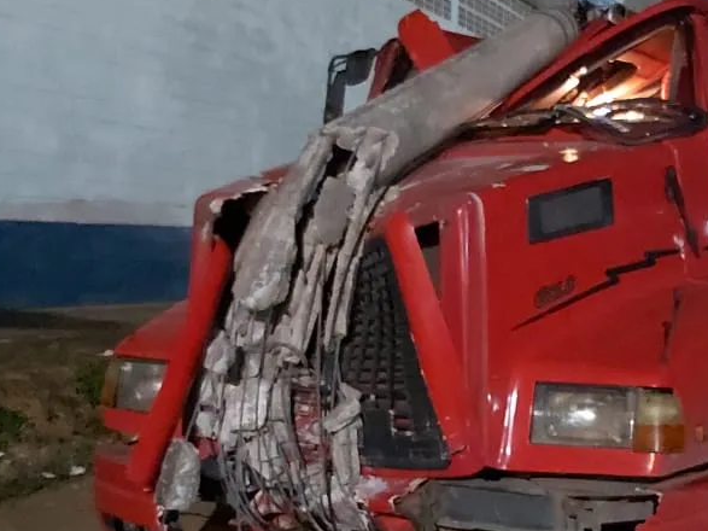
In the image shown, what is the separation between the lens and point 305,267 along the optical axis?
3785 mm

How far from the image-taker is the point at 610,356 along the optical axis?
3.63m

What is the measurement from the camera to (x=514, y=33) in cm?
511

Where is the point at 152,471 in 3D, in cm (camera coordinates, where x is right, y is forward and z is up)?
(-67, 403, -69)

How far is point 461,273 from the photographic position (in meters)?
3.59

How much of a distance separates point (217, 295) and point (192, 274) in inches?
9.3

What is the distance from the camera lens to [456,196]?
371cm

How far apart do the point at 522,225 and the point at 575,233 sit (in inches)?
11.2

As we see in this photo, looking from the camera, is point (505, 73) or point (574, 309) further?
point (505, 73)

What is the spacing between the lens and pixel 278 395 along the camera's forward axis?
12.4 feet

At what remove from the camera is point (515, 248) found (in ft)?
12.2

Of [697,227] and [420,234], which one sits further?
[697,227]

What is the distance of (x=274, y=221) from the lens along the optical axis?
12.4ft

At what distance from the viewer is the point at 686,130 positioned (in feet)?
15.1

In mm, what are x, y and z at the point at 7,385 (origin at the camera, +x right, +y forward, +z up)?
(-2166, 7723, -769)

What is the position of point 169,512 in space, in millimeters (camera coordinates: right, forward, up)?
(-621, 4038, -838)

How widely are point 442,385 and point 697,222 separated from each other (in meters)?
1.59

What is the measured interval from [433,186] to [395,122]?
0.32 meters

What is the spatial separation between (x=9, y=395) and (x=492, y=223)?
485cm

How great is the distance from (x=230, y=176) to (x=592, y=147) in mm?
9635
